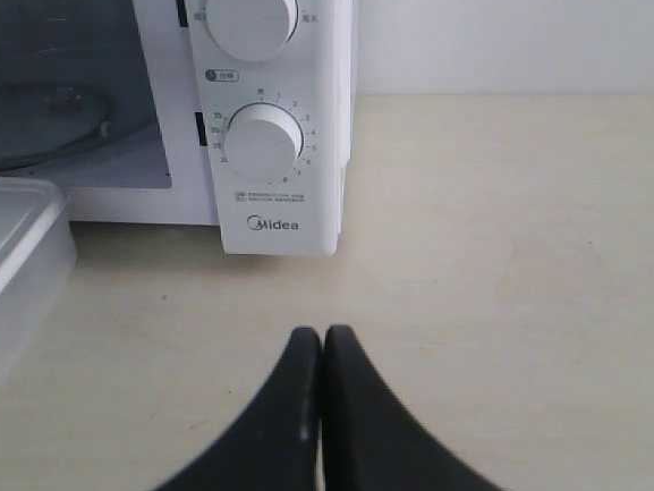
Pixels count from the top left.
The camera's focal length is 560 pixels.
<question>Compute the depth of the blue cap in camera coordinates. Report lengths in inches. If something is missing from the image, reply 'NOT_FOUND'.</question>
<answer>NOT_FOUND</answer>
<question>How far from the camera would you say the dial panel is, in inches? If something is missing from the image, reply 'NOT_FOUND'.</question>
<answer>12.7 inches</answer>
